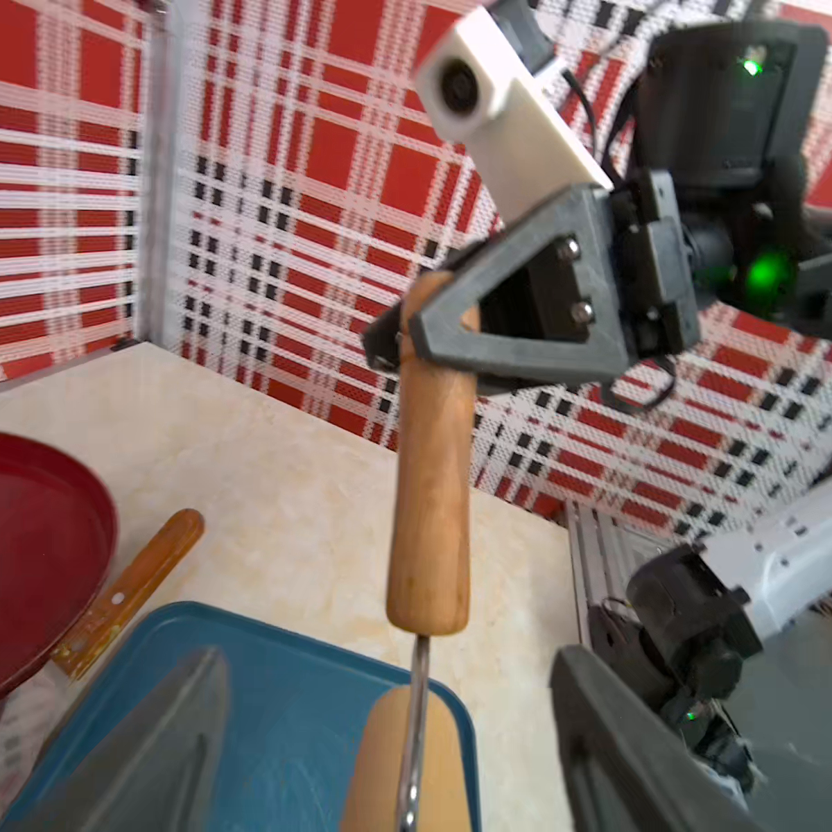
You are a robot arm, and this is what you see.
the blue tray at pixel x=309, y=688 distance along gripper axis (inches) ... 7
left or right the blue tray at pixel x=309, y=688 ... left
